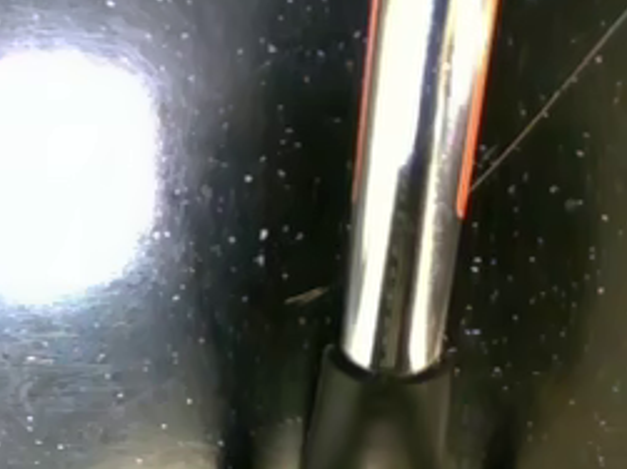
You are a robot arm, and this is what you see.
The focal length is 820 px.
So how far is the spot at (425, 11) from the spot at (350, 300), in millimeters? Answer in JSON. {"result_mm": 28}
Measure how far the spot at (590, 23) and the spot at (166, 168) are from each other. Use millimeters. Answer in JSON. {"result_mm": 43}
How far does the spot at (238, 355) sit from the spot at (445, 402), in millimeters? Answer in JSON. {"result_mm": 23}
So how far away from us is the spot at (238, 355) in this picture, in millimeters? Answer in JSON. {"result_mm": 89}
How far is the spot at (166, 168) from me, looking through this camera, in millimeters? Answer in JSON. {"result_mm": 82}
